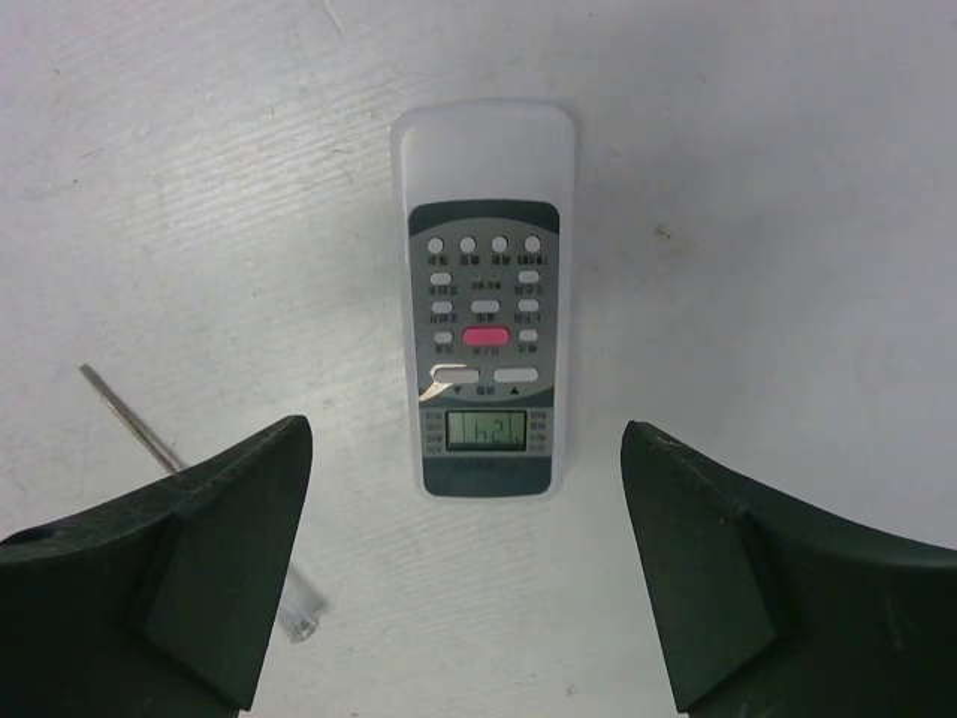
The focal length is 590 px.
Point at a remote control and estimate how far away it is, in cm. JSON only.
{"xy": [483, 171], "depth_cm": 17.1}
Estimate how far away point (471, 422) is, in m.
0.20
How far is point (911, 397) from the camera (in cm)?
21.2
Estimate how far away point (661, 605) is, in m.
0.12
